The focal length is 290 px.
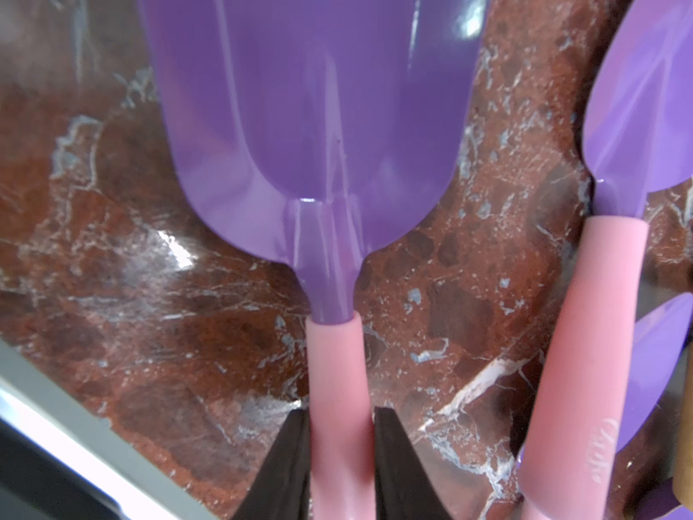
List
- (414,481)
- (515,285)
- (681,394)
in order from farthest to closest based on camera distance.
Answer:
1. (681,394)
2. (515,285)
3. (414,481)

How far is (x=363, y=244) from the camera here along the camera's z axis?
0.292 ft

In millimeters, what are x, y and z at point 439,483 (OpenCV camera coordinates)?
(43, 97, 137)

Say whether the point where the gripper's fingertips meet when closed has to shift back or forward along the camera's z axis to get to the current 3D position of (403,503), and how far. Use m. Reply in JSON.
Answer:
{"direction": "back", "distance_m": 0.037}

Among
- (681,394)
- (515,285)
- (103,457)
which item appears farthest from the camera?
(681,394)

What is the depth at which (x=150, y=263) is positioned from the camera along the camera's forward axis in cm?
7.9

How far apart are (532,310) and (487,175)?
5.9cm

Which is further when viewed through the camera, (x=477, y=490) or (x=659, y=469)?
(x=659, y=469)

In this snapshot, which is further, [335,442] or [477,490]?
[477,490]

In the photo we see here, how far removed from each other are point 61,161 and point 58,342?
0.151ft

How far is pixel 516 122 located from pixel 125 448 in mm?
160

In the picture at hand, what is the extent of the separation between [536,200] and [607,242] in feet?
0.09

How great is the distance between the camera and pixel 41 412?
0.269ft

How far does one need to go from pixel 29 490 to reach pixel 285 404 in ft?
0.23

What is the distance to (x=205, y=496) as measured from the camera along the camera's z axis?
0.347 ft

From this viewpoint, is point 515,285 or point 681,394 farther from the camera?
point 681,394

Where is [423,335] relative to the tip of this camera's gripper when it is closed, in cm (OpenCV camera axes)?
(3.1, -2.3, 1.5)

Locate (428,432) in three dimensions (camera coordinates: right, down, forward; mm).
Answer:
(35, 69, 125)

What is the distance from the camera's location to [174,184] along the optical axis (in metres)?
0.07

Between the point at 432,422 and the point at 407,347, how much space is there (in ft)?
0.13

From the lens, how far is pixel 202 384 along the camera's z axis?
0.09 meters

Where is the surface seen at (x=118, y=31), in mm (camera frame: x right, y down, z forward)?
(-51, -48, 64)

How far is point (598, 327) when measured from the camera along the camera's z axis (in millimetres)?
102

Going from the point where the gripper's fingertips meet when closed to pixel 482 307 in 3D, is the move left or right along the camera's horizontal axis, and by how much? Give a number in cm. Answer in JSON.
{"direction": "right", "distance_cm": 5.4}

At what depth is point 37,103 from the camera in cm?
6.4

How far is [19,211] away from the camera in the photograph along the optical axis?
0.07 metres

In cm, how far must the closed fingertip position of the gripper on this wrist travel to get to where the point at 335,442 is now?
1.6
